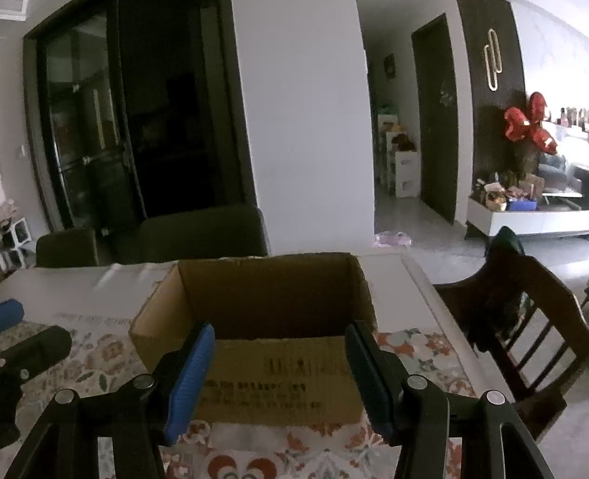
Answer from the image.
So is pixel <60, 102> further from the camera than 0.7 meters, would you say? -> Yes
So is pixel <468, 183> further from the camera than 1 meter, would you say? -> Yes
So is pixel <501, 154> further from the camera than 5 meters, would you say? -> No
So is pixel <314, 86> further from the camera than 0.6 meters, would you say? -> Yes
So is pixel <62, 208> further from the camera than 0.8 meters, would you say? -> Yes
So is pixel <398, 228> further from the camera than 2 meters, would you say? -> Yes
